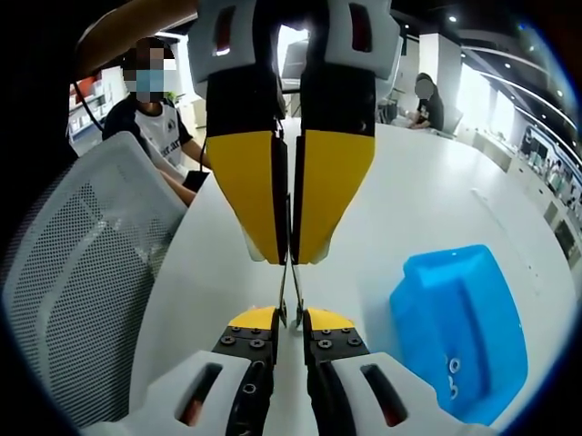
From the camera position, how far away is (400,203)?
0.254 meters

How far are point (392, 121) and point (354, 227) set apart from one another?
253.5cm

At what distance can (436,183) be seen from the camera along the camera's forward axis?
0.986 feet

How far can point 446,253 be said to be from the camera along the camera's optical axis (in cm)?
12.0

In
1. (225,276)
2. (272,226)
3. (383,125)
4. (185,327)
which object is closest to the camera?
(272,226)

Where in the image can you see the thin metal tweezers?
(296,281)

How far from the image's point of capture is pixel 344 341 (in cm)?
6.9

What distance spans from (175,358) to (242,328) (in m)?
0.105

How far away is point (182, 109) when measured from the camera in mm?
2417

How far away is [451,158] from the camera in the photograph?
425 mm

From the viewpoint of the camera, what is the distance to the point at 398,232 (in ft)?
0.691

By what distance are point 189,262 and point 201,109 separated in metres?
4.115

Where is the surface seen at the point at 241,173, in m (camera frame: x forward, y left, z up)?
(0.054, 0.015, 0.014)

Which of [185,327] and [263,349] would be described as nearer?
[263,349]

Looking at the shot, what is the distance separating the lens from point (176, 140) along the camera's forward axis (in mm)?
647

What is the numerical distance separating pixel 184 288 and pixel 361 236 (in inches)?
7.78

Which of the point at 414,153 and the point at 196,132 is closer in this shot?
the point at 414,153

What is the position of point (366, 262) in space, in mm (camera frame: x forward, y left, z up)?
(182, -75, -41)
